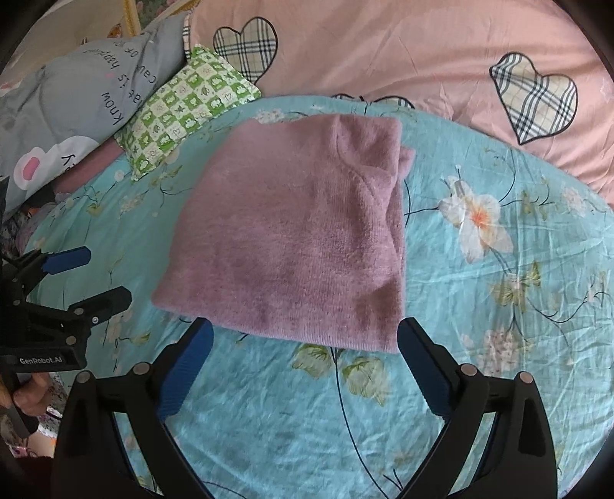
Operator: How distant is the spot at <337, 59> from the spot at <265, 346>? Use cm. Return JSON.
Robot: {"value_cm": 45}
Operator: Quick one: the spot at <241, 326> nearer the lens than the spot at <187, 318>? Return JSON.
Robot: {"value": true}
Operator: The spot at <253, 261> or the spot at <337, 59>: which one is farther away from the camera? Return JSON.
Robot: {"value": "spot at <337, 59>"}
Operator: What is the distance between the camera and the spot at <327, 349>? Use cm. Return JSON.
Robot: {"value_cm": 17}
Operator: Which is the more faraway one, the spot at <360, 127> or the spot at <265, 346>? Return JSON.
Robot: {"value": "spot at <360, 127>"}
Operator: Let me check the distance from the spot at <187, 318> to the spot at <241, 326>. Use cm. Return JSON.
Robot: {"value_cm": 8}
